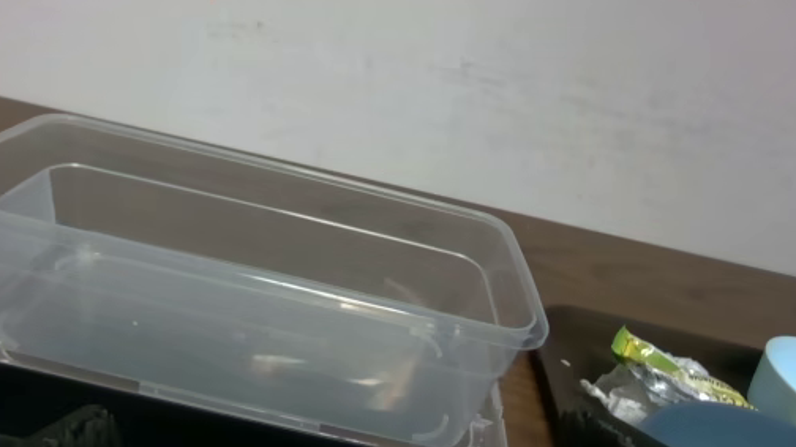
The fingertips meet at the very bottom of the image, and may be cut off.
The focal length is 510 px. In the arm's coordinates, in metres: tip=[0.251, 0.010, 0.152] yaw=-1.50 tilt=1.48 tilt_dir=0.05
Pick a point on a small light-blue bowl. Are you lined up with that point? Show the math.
Small light-blue bowl: at (795, 384)
Spot straight below the gripper: below the picture
Offset right in the picture ≈ 0.330 m
Offset up in the picture ≈ 0.179 m
Picture right, in the arm's axes = (cos(yaw), sin(yaw)) = (cos(-1.50), sin(-1.50)) = (0.071, -0.997)
Picture up, in the arm's axes = (-sin(yaw), cos(yaw)) = (0.997, 0.071)
Move = offset right × picture right + offset up × picture up = 0.330 × (0.071, -0.997) + 0.179 × (0.997, 0.071) = (0.202, -0.316) m
New position = tip + move = (0.251, 0.010) + (0.202, -0.316) = (0.453, -0.306) m
Length of the move = √(0.202² + (-0.316)²) = 0.375 m
Lined up (within 0.02 m)? 0.375 ≥ 0.02, so no
